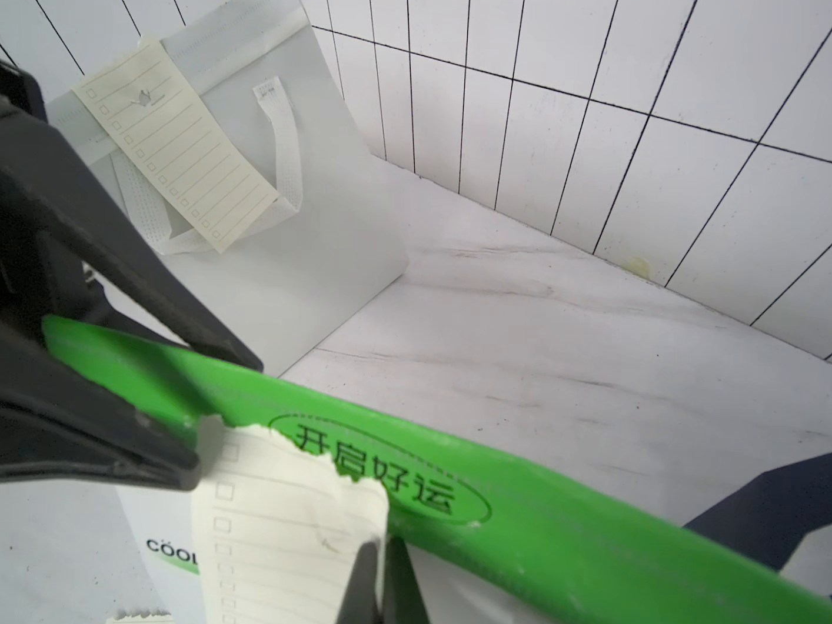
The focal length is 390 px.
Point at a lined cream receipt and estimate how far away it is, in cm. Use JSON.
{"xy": [142, 100], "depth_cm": 27.9}
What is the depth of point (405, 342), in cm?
40.4
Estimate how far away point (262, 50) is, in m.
0.313
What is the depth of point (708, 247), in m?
0.360
